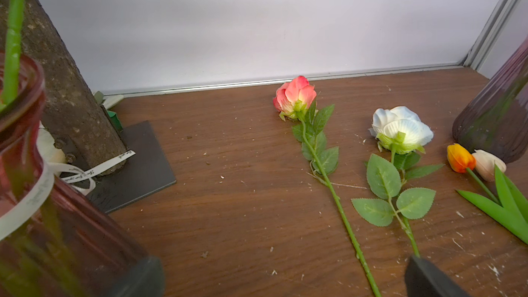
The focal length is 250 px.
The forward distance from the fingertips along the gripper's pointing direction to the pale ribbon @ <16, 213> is 2.4 cm.
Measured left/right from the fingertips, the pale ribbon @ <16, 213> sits 12.2 cm to the left.
